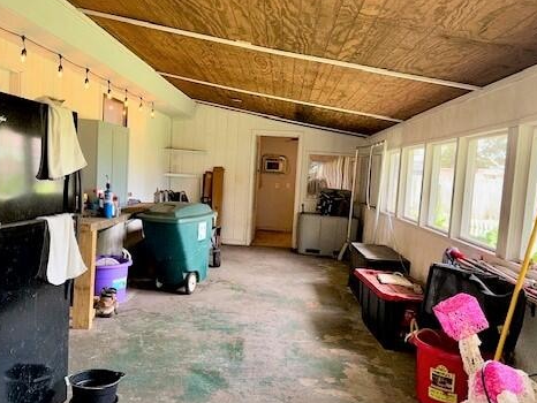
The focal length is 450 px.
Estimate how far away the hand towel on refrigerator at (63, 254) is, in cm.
241.0
